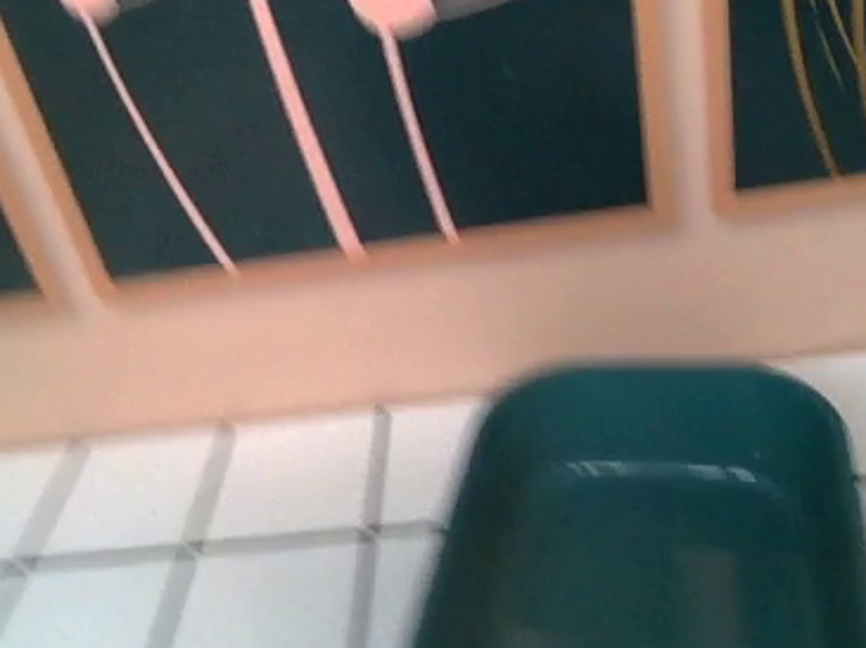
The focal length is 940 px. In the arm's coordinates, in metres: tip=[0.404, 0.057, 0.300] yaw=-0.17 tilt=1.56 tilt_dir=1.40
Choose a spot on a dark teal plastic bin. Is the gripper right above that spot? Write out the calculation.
Dark teal plastic bin: at (646, 623)
Where the gripper would land: below the image
Gap right in the image ≈ 0.046 m
Gap up in the image ≈ 0.222 m
Image right, in the arm's axes = (cos(yaw), sin(yaw)) = (cos(-0.17), sin(-0.17)) = (0.986, -0.169)
Image up, in the arm's axes = (-sin(yaw), cos(yaw)) = (0.169, 0.986)
Move = gap right * image right + gap up * image up = 0.046 * (0.986, -0.169) + 0.222 * (0.169, 0.986) = (0.083, 0.211) m
New position = tip + move = (0.404, 0.057) + (0.083, 0.211) = (0.487, 0.268) m
Length of the move = sqrt(0.083^2 + 0.211^2) = 0.227 m
Lined up (within 0.02 m)? 0.227 >= 0.02, so no
